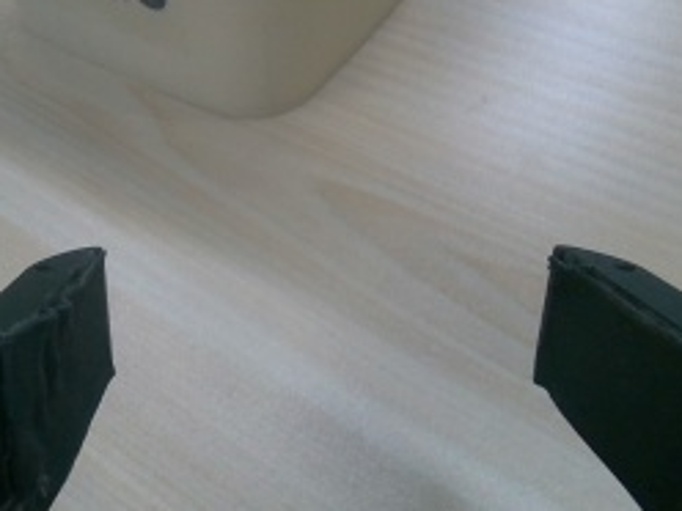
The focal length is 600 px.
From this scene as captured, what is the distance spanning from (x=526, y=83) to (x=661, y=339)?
0.563 feet

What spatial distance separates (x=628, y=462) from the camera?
0.267 feet

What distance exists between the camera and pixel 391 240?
18.5 cm

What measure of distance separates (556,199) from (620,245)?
0.023 metres

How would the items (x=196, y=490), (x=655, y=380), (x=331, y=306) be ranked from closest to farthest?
1. (x=655, y=380)
2. (x=196, y=490)
3. (x=331, y=306)

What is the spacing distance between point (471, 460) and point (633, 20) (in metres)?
0.196

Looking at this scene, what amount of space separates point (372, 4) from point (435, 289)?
0.114 m

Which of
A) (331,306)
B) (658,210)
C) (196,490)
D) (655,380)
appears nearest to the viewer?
(655,380)

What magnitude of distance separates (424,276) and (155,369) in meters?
0.081

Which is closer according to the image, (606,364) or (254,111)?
(606,364)

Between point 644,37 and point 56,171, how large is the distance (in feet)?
0.749

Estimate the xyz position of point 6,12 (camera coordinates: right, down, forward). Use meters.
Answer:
(-0.146, -0.107, 0.242)

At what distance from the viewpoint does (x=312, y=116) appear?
8.36 inches

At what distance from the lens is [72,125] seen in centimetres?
20.6

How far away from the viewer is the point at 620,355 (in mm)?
82

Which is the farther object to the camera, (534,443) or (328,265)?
(328,265)

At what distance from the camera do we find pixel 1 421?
60 millimetres

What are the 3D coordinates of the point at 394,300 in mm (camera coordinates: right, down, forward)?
(15, 13, 173)

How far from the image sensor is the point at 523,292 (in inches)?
6.97

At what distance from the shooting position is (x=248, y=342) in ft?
0.536

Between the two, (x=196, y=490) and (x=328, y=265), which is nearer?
(x=196, y=490)

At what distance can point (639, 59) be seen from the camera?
23.8 cm

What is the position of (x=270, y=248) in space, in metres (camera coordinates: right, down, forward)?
(-0.022, -0.002, 0.180)
